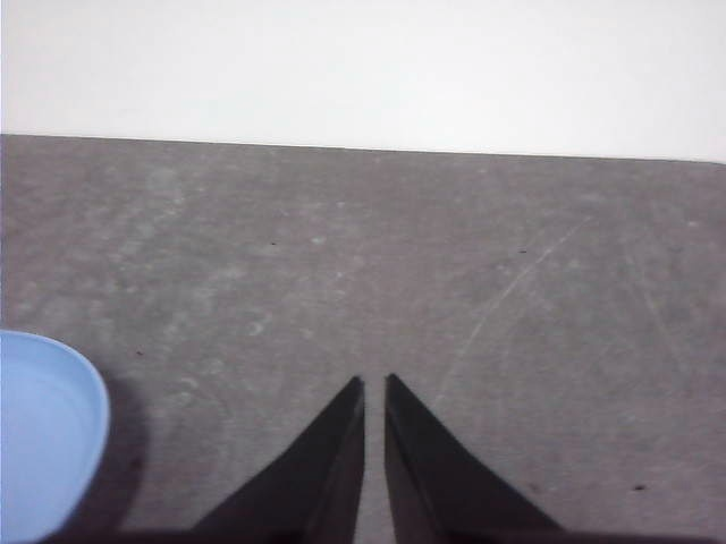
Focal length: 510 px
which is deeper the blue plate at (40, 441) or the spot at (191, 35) the spot at (191, 35)
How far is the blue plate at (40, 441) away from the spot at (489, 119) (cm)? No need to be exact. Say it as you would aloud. fifty-nine centimetres
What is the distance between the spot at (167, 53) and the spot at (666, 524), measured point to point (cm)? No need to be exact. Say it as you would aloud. sixty-eight centimetres
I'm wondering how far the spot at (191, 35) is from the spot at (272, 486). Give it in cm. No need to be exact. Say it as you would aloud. sixty-seven centimetres
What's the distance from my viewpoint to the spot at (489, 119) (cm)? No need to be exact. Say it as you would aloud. sixty-seven centimetres
